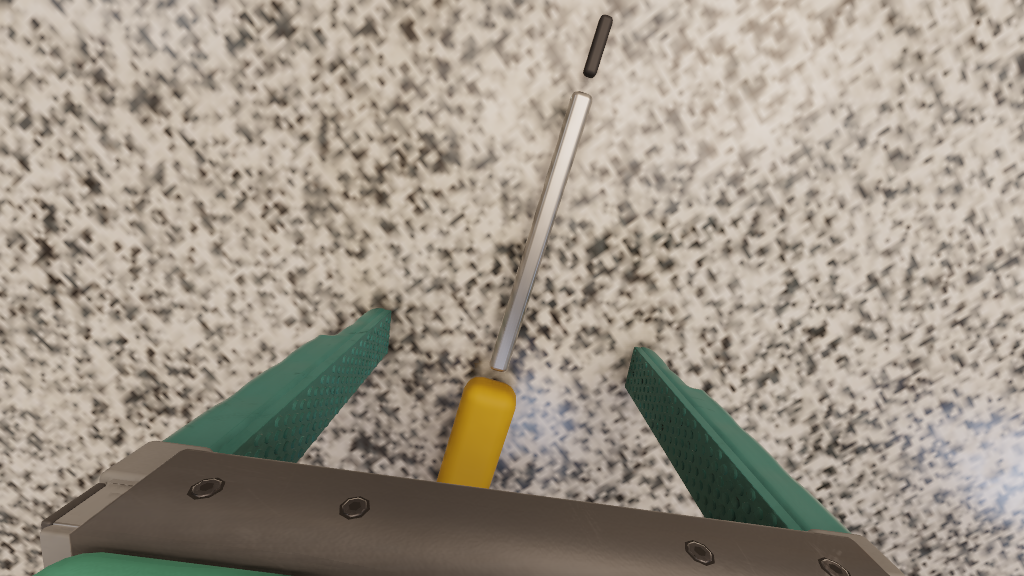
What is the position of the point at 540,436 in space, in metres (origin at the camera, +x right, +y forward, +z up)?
(0.016, 0.217, -0.084)

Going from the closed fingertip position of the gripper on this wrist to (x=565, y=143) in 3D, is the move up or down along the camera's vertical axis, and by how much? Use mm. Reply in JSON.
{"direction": "up", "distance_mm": 98}

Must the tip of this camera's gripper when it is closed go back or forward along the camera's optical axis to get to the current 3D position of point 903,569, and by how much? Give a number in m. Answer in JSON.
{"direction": "forward", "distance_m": 0.032}

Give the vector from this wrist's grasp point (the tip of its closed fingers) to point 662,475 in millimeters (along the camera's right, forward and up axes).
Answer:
(88, 17, -76)

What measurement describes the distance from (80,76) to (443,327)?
0.662 ft

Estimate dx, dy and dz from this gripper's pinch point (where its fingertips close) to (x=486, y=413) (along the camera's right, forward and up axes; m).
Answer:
(-0.012, -0.017, -0.029)

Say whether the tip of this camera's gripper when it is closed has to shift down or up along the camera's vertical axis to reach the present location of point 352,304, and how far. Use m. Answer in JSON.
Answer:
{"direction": "up", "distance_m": 0.024}

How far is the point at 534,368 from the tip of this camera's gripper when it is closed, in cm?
1.7

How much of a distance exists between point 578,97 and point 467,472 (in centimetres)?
18.7

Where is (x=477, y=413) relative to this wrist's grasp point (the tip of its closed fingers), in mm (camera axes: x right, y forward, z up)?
(-16, -17, -29)

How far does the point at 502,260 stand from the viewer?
0.641 ft

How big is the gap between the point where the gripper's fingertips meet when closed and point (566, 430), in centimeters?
5.8

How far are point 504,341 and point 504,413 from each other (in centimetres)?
3.5

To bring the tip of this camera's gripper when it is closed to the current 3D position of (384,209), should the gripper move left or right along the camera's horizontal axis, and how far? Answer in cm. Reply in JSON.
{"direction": "left", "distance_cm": 6.2}

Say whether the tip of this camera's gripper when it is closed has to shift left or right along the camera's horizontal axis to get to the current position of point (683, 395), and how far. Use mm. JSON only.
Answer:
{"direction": "right", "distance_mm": 69}

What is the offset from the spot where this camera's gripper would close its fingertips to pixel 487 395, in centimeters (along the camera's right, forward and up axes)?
(-1.1, -1.7, -2.0)

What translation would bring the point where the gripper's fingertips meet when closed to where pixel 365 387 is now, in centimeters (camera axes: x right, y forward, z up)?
(-7.9, 0.5, -2.2)

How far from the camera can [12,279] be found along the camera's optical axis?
0.647 ft

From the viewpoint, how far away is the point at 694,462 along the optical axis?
133mm

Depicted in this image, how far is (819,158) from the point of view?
18.5 cm
